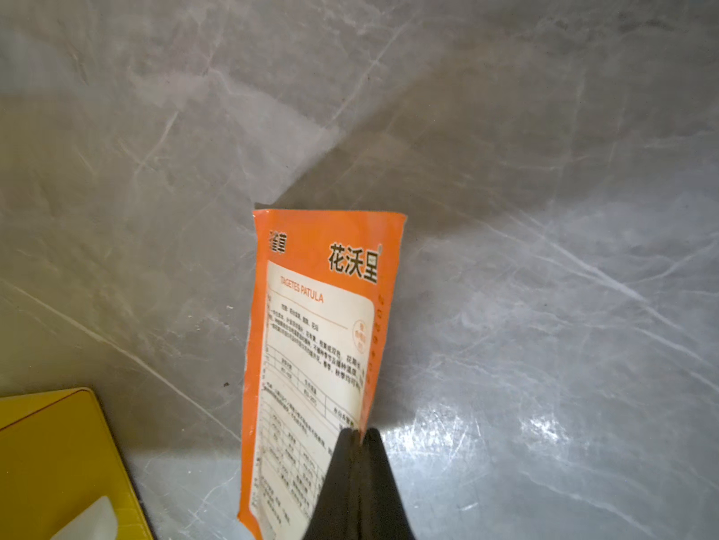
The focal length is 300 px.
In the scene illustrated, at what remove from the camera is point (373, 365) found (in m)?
0.095

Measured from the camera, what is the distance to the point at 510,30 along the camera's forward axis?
115mm

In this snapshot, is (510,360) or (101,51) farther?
(101,51)

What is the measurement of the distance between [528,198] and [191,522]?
1.033 ft

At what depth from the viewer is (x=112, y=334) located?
0.217 m

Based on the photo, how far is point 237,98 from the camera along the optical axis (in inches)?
5.97

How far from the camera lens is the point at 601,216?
11.9 cm

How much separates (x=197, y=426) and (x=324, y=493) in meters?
0.187

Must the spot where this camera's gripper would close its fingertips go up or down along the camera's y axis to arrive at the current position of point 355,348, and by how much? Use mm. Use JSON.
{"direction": "up", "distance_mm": 26}

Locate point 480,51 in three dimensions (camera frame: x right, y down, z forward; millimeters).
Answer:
(47, -79, 119)

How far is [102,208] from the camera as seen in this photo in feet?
0.638

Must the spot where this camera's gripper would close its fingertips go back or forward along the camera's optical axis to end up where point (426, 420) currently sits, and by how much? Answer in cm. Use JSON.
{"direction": "forward", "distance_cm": 6.3}

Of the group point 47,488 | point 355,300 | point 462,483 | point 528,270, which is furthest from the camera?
point 47,488

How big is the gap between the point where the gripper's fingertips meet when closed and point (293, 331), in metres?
0.052

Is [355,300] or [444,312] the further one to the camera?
[444,312]

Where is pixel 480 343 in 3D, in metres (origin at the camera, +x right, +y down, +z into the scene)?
(0.056, 0.032, 0.142)

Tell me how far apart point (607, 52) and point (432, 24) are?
0.062 m

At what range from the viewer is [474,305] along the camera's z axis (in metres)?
0.139

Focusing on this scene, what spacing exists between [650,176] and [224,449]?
0.265 meters

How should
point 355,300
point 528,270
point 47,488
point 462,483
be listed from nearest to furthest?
point 355,300 → point 528,270 → point 462,483 → point 47,488

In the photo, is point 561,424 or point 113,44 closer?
point 561,424

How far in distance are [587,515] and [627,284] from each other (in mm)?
105

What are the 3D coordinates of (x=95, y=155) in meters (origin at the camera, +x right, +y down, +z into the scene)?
(-0.167, -0.067, 0.187)

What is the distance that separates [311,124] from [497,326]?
0.122m

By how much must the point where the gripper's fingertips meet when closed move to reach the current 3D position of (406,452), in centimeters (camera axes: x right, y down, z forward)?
(2.7, 4.1, 7.0)

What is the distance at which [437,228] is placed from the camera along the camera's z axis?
0.137 meters

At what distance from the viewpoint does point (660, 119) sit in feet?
0.355
